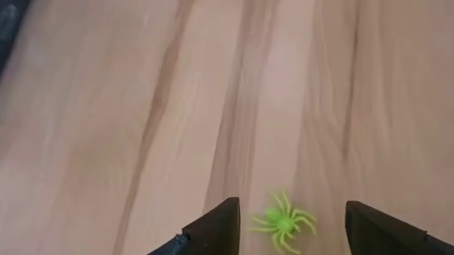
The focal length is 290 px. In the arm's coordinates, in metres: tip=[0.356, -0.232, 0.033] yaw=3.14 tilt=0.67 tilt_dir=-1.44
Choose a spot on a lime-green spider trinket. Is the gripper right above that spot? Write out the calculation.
Lime-green spider trinket: pixel (283, 222)
Spot straight below the gripper: (289, 222)
Gap right in the picture ≈ -0.003 m
Gap up in the picture ≈ 0.000 m
Picture right, in the arm's axes = (cos(yaw), sin(yaw)) = (cos(3.14), sin(3.14)) = (-1.000, 0.002)
Picture up, in the arm's axes = (-sin(yaw), cos(yaw)) = (-0.002, -1.000)
Move = gap right × picture right + gap up × picture up = -0.003 × (-1.000, 0.002) + 0.000 × (-0.002, -1.000) = (0.003, 0.000) m
New position = tip + move = (0.356, -0.232) + (0.003, 0.000) = (0.359, -0.232) m
Distance to move = √(0.003² + 0.000²) = 0.003 m
Lined up (within 0.02 m)? 0.003 < 0.02, so yes
